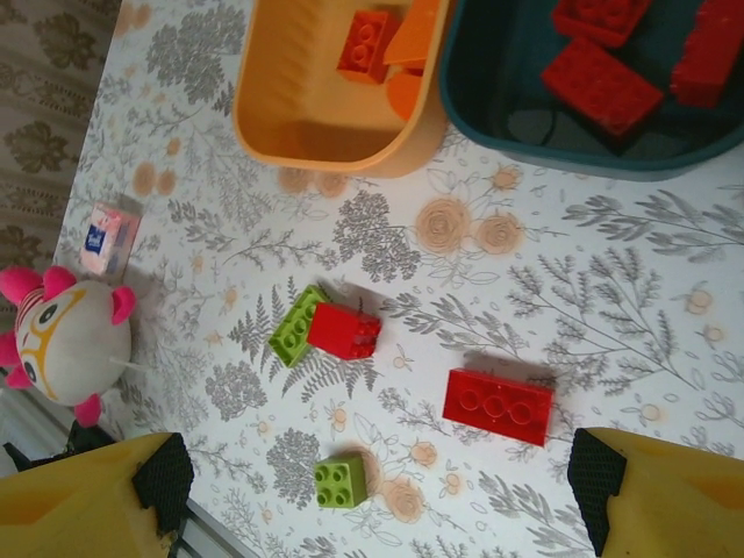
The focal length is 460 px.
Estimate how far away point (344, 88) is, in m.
0.375
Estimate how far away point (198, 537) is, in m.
0.419
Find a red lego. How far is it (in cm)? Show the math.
Position in the image: (500, 406)
Edges: (447, 395), (548, 418)
Size in the image = √((548 − 447)² + (418 − 395)²) = 104 px
Physical size ≈ 6.1 cm
Depth = focal length × physical size ÷ size in the image = 460 × 6.1 ÷ 104 = 27.0 cm
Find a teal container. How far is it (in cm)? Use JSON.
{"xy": [502, 41], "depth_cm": 30.4}
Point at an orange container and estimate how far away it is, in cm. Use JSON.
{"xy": [300, 116], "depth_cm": 39.3}
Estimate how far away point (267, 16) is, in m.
0.354
